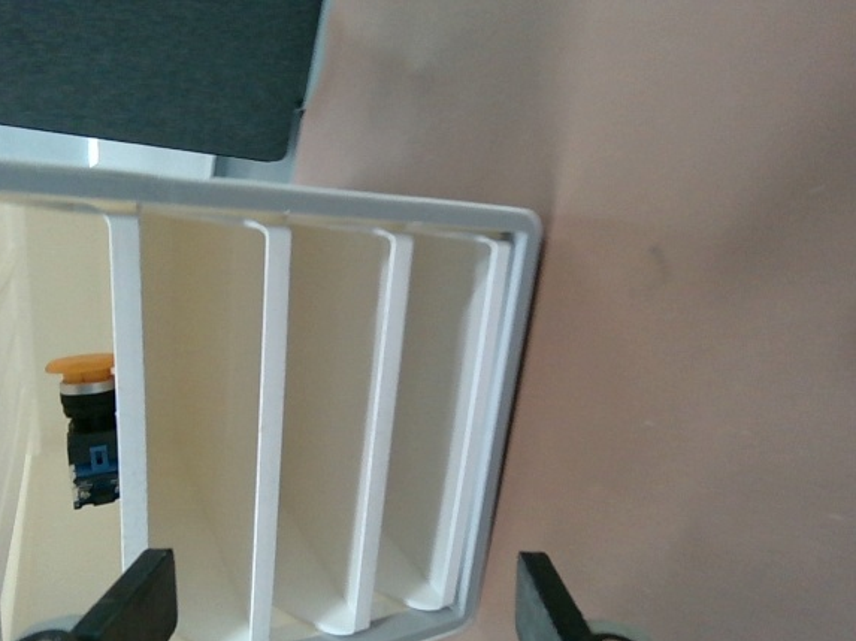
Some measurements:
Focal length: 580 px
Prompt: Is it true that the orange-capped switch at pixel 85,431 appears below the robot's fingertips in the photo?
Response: no

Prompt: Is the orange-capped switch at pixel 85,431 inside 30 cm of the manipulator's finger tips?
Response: yes

